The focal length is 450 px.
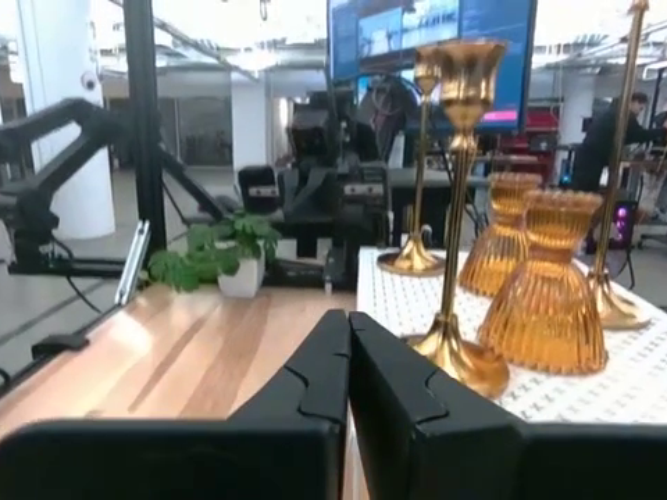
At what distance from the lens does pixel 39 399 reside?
1.373 feet

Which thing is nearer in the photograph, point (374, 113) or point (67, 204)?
point (374, 113)

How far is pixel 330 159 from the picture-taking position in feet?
1.682

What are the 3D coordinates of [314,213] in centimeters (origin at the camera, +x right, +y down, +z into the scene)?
(-2.2, -4.1, 49.8)

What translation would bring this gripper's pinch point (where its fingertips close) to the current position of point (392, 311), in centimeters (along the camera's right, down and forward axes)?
(3.7, 2.5, 21.2)

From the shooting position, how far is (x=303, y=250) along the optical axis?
870 mm

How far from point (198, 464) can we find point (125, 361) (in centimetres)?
52.7

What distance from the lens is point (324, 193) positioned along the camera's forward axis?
500 mm

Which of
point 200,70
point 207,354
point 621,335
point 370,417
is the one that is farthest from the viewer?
point 200,70

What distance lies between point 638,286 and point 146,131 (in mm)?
3616

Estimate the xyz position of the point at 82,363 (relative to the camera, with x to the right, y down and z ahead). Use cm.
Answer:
(-28.4, 12.8, 48.8)

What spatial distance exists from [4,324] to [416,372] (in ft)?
9.426

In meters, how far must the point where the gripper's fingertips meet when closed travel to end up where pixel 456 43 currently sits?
0.140

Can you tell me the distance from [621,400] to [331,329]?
20.1cm

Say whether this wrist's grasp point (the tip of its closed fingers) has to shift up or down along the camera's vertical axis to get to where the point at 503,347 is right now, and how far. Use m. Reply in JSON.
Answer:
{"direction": "down", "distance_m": 0.037}

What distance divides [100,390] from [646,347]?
46.2 centimetres

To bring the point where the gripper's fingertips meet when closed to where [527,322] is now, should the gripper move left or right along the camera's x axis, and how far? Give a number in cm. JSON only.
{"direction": "right", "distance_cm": 10.4}

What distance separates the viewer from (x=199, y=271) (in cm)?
66.0

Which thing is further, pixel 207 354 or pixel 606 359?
pixel 207 354

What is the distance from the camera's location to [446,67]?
19.5 centimetres

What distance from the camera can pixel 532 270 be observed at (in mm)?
263

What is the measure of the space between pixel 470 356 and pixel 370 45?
3.778 ft

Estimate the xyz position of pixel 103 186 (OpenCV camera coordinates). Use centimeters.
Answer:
(-182.4, -50.1, 344.6)

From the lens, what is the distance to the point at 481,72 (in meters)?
0.195

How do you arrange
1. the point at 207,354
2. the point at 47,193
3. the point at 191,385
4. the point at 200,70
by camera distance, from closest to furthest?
the point at 191,385 < the point at 207,354 < the point at 47,193 < the point at 200,70

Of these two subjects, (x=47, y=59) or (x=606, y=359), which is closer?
(x=606, y=359)

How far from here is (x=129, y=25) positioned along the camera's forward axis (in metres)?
0.669
